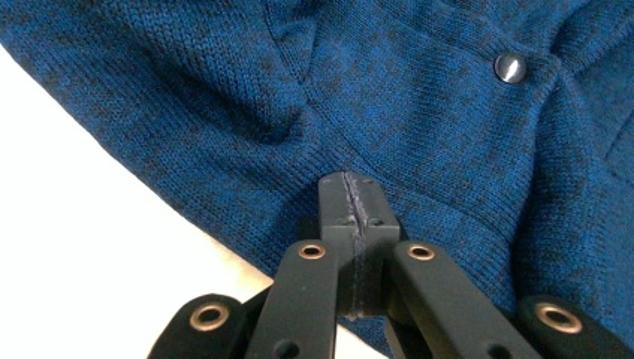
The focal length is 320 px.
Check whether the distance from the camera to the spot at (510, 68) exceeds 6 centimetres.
yes
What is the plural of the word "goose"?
Geese
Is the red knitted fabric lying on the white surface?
The knitted fabric is blue, not red, and it lies on a white surface.
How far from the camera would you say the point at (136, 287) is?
10.3 centimetres
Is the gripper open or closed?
The gripper looks closed, with its fingertips together.
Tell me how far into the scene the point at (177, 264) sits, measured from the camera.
10.7 centimetres
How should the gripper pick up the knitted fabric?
Pinch a fold gently and lift slowly.
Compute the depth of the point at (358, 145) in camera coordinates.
12.3 centimetres
